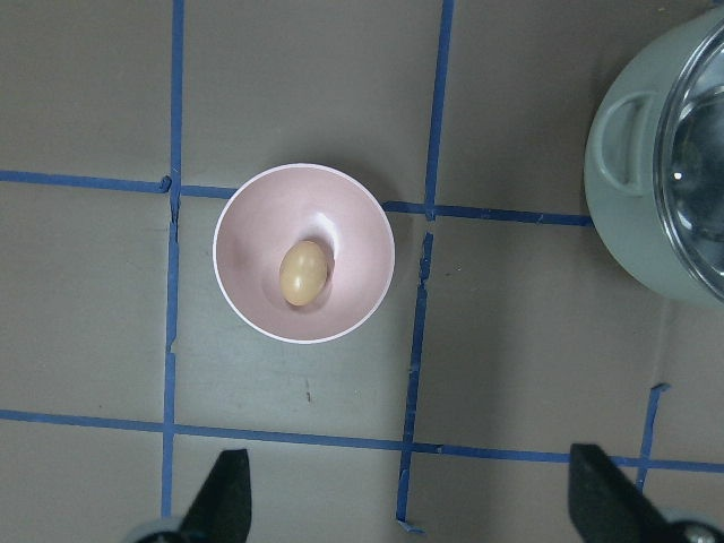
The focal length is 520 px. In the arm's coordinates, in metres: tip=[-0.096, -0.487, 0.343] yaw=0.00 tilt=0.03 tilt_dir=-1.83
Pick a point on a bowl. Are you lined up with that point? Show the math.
Bowl: pixel (292, 204)
Going straight down, the gripper lands at: (383, 296)
Gap right in the image ≈ -0.082 m
Gap up in the image ≈ 0.076 m
Image right, in the arm's axes = (cos(yaw), sin(yaw)) = (cos(0.00), sin(0.00)) = (1.000, 0.000)
Image up, in the arm's axes = (-sin(yaw), cos(yaw)) = (0.000, 1.000)
Move = gap right * image right + gap up * image up = -0.082 * (1.000, 0.000) + 0.076 * (0.000, 1.000) = (-0.082, 0.076) m
New position = tip + move = (-0.096, -0.487) + (-0.082, 0.076) = (-0.178, -0.411) m
Length of the move = sqrt((-0.082)^2 + 0.076^2) = 0.112 m
Lined up (within 0.02 m)? 0.112 >= 0.02, so no
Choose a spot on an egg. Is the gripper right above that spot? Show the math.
Egg: pixel (302, 270)
Going straight down, the gripper lands at: (383, 296)
Gap right in the image ≈ -0.070 m
Gap up in the image ≈ 0.018 m
Image right, in the arm's axes = (cos(yaw), sin(yaw)) = (cos(0.00), sin(0.00)) = (1.000, 0.000)
Image up, in the arm's axes = (-sin(yaw), cos(yaw)) = (0.000, 1.000)
Move = gap right * image right + gap up * image up = -0.070 * (1.000, 0.000) + 0.018 * (0.000, 1.000) = (-0.070, 0.018) m
New position = tip + move = (-0.096, -0.487) + (-0.070, 0.018) = (-0.166, -0.469) m
Length of the move = sqrt((-0.070)^2 + 0.018^2) = 0.072 m
Lined up (within 0.02 m)? 0.072 >= 0.02, so no
